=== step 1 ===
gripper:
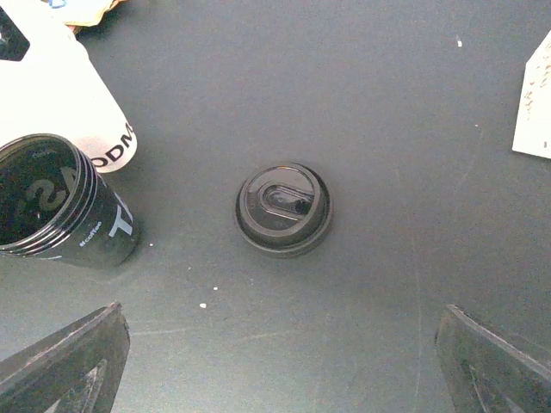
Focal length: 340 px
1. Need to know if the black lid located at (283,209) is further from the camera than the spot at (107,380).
Yes
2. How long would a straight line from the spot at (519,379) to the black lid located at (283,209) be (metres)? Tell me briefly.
Approximately 0.225 metres.
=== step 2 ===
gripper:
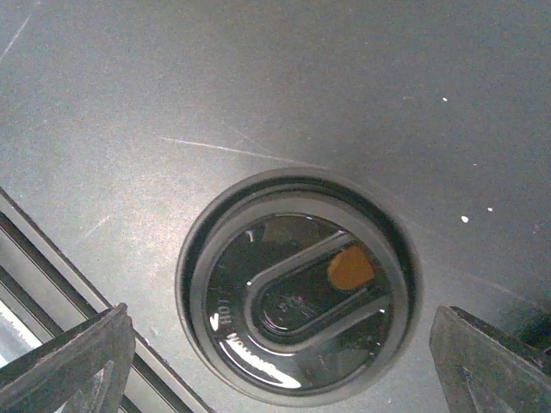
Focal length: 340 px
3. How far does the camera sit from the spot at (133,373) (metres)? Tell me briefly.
Roughly 0.244 metres from the viewpoint.
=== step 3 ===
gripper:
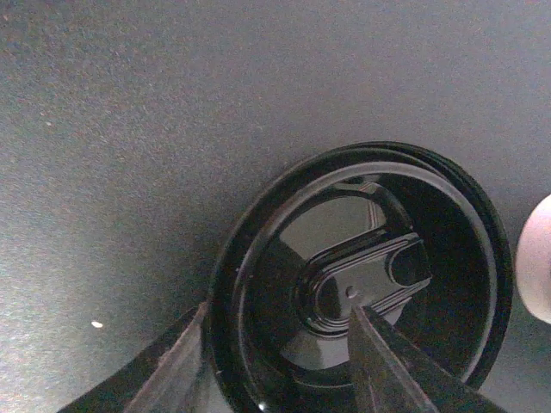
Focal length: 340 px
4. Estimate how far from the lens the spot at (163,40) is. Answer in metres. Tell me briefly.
Somewhere near 0.088 metres.
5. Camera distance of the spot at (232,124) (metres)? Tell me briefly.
Its depth is about 0.095 metres.
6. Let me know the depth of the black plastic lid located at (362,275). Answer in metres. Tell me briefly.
It's 0.108 metres away.
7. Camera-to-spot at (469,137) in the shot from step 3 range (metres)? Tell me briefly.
The depth is 0.124 metres.
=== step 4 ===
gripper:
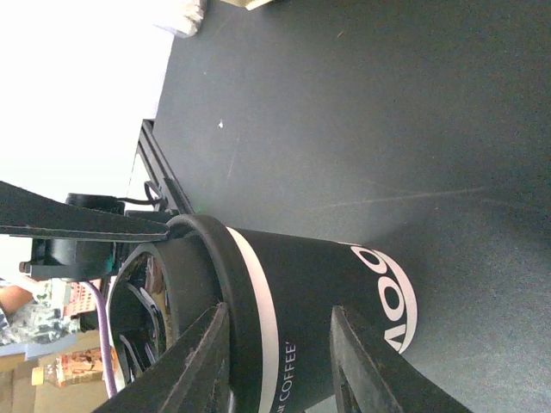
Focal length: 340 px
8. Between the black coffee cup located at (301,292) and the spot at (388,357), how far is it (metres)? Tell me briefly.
Straight line: 0.049 metres.
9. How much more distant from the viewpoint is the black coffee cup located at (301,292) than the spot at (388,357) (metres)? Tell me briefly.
0.047 metres behind.
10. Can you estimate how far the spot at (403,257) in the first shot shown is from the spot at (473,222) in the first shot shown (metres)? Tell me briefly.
About 0.068 metres.
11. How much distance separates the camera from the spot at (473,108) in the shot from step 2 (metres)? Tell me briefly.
That's 0.216 metres.
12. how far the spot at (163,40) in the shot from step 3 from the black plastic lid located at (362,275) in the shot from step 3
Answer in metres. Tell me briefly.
Estimated: 0.090 metres.
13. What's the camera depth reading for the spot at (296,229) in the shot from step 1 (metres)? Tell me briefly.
Roughly 0.269 metres from the viewpoint.
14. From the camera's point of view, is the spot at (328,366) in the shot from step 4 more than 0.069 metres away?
Yes
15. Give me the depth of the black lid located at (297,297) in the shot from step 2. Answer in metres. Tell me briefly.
Roughly 0.110 metres.
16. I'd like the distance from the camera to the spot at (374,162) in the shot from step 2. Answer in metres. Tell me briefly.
Roughly 0.223 metres from the viewpoint.
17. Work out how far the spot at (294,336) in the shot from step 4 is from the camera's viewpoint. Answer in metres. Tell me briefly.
Its depth is about 0.102 metres.
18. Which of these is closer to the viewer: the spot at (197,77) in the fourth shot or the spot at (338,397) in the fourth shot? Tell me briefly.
The spot at (338,397) in the fourth shot, it seems.
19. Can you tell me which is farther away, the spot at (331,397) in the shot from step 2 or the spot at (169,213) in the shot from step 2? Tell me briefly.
That's the spot at (169,213) in the shot from step 2.
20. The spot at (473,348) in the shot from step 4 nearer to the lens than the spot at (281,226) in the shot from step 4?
Yes
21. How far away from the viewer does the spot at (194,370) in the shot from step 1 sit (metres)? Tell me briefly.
I'd say 0.268 metres.
